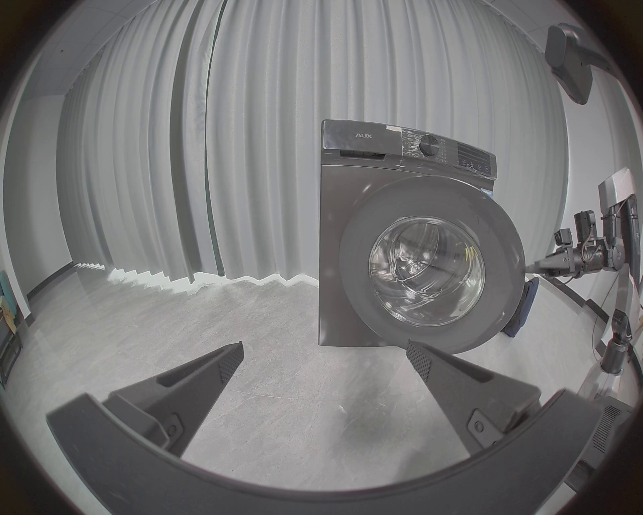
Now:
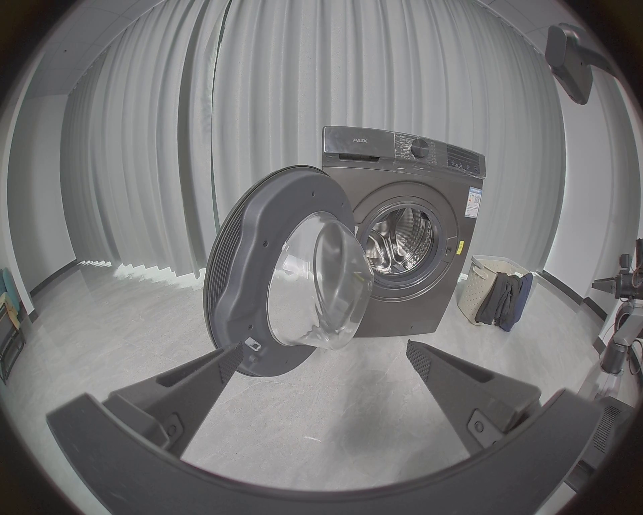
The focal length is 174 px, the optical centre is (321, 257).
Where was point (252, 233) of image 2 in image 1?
moved
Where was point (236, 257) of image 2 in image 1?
moved
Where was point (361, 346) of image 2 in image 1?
[362, 356]
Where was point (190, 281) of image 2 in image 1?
[184, 285]
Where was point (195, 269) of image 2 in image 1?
[189, 273]
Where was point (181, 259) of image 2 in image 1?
[174, 262]
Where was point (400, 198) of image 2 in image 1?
[406, 200]
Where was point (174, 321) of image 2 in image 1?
[167, 328]
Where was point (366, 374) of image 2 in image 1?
[368, 387]
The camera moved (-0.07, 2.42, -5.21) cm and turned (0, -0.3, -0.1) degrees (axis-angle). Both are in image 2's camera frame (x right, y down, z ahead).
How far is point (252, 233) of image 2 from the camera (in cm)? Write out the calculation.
Match in image 1: it moved, so can't triangulate
Depth ≈ 21.1 cm
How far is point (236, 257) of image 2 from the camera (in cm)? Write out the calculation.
Match in image 1: it moved, so can't triangulate
Depth ≈ 21.3 cm
